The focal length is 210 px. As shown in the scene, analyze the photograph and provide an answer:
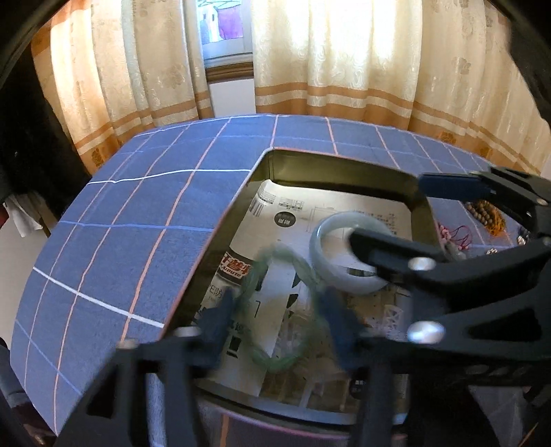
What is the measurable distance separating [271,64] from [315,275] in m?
0.656

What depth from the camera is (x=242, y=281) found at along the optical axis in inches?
5.80

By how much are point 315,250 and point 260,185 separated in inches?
3.43

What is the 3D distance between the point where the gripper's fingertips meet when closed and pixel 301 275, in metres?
0.030

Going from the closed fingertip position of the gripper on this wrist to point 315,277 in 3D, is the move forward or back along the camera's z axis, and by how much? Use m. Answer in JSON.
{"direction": "forward", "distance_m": 0.020}

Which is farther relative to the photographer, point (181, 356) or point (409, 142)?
point (409, 142)

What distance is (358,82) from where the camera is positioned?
1.636ft

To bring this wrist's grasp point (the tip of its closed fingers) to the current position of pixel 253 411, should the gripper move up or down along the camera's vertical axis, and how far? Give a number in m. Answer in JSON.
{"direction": "down", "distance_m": 0.066}

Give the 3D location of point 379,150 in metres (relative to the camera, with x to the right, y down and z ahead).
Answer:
(0.155, -0.132, 0.276)

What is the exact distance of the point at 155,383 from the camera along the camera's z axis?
0.099 meters

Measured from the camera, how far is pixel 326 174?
0.194 m

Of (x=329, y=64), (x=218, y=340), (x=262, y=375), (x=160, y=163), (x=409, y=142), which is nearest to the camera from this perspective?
(x=218, y=340)

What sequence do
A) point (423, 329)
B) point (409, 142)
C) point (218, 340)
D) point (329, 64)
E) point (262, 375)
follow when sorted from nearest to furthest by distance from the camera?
point (423, 329) → point (218, 340) → point (262, 375) → point (409, 142) → point (329, 64)

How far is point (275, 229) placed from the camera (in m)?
0.180

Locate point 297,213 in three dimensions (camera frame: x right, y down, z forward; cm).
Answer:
(1.9, -2.2, 19.2)

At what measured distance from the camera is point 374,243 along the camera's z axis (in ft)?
0.295

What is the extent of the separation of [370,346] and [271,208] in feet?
0.491

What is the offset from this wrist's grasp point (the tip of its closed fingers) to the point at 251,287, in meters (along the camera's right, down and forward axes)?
(-0.018, 0.000, 0.015)

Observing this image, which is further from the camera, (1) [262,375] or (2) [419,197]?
(2) [419,197]

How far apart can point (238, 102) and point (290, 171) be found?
0.663 metres

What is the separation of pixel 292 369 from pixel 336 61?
29.01 inches

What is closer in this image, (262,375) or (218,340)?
(218,340)

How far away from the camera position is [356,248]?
10.2 centimetres

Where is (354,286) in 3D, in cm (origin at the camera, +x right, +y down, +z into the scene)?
(5.2, 3.3, 13.4)

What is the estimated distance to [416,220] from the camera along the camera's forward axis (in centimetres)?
16.1

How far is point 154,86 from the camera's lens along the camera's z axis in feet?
1.495

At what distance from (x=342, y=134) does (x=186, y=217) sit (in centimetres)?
26.7
